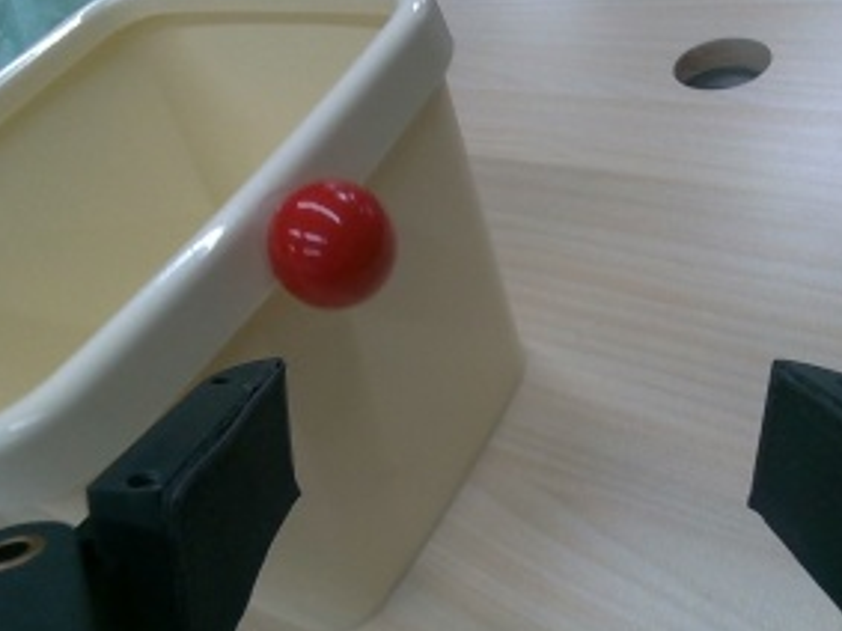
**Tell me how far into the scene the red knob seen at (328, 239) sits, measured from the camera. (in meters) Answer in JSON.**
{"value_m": 0.123}

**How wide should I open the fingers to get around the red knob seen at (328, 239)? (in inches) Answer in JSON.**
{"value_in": 1.0}

